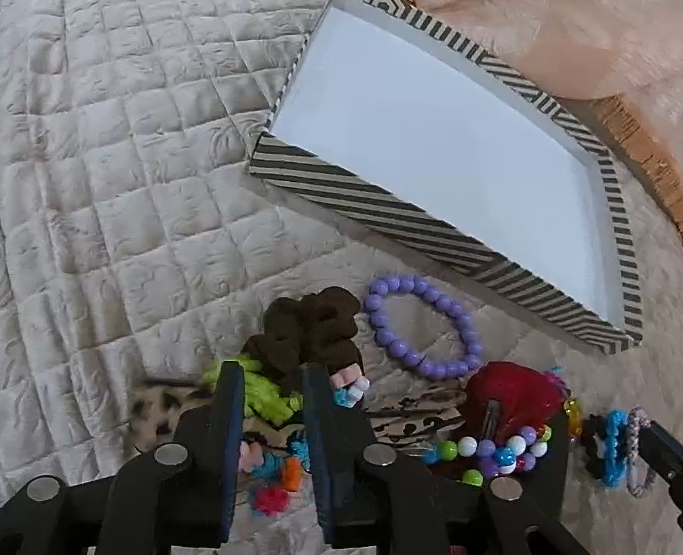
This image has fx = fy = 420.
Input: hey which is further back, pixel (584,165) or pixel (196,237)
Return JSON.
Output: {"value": "pixel (584,165)"}
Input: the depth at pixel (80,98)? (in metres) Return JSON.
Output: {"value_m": 0.198}
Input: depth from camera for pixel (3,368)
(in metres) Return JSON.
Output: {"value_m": 0.135}
